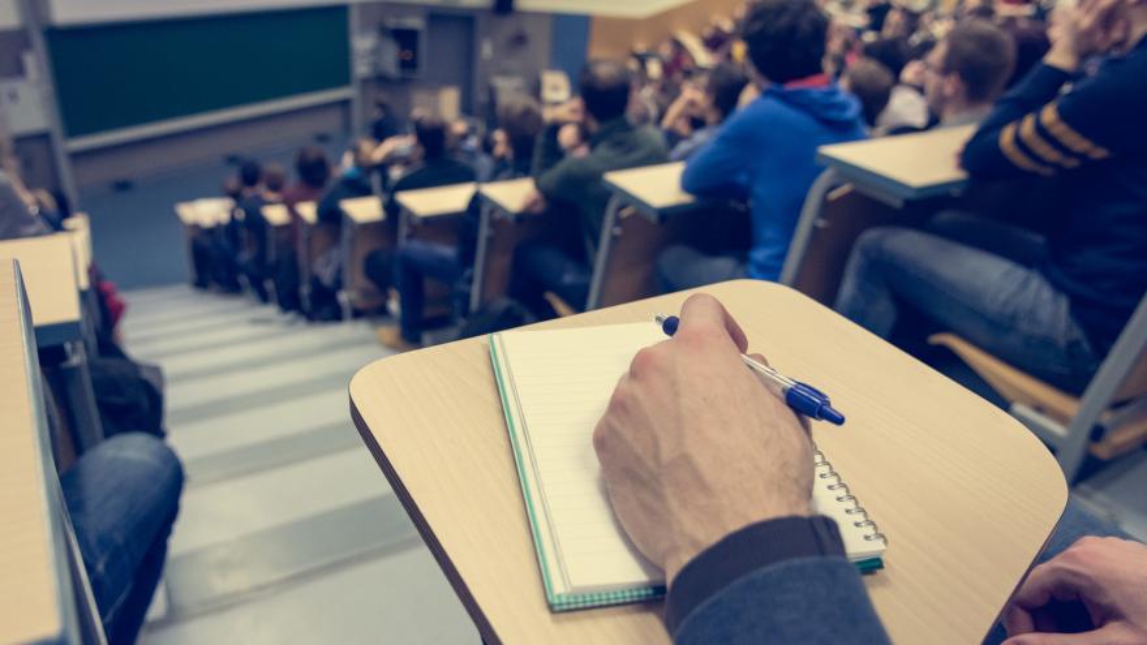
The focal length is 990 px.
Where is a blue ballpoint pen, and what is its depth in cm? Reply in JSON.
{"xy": [778, 383], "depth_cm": 54.7}
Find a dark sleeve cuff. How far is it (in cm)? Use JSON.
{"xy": [748, 559], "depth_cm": 47.6}
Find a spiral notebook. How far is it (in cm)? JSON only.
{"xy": [571, 471], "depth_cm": 53.7}
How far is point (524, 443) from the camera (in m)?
0.555
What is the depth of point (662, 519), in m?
0.493
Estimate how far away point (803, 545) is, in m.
0.480
